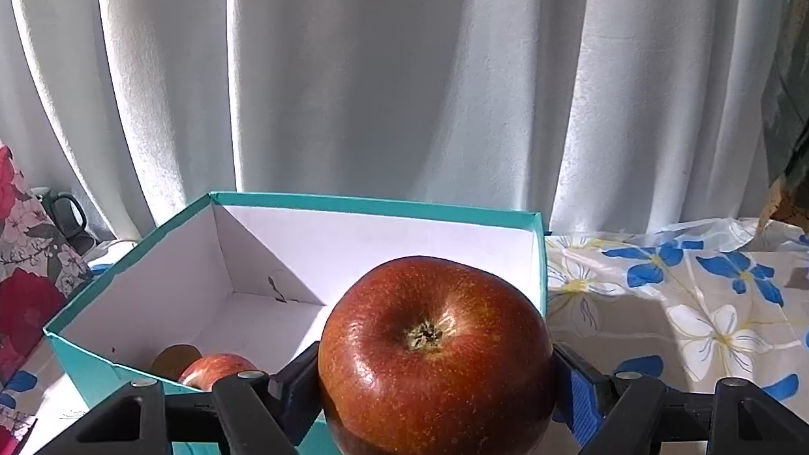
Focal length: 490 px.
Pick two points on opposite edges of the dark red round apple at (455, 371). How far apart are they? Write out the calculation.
True size ≈ 5.6 cm
Opposite edges: (318, 371), (552, 371)
Apparent size = 552 − 318 = 234 px
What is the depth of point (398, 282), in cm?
11.8
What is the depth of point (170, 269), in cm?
35.4
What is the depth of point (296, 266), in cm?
41.4
